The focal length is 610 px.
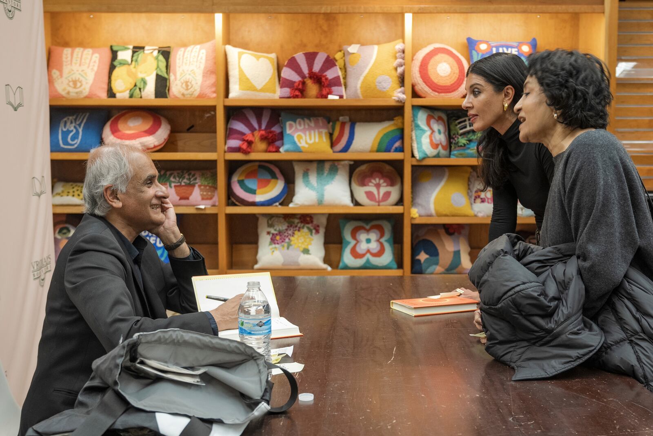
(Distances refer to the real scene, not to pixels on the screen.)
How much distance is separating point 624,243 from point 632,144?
2.68 meters

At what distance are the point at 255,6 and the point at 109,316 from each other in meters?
2.72

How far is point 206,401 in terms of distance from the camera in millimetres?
1104

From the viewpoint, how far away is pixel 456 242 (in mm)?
3930

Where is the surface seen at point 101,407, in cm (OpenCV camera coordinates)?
(-38, 32, 104)

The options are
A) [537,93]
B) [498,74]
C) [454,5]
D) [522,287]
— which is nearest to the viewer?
[522,287]

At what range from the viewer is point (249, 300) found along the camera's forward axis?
1.58 meters

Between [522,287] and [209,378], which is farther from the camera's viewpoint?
[522,287]

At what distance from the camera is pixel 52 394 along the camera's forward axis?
146 cm

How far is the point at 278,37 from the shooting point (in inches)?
159

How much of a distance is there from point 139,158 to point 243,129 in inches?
84.0

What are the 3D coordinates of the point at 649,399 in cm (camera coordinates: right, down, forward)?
(64, 36, 121)

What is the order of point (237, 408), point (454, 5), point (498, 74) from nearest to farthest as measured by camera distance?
point (237, 408) < point (498, 74) < point (454, 5)

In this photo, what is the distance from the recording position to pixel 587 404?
119 centimetres

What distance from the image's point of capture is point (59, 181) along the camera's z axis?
13.1 feet

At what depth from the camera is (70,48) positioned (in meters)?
3.95

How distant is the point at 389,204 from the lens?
12.7 ft

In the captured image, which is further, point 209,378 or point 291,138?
point 291,138

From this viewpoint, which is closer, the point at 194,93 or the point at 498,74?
the point at 498,74

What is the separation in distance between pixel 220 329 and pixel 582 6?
3.15 m

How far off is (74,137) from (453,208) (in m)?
2.42

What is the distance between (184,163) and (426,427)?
10.8ft

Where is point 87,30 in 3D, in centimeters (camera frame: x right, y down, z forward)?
(-159, -124, 404)
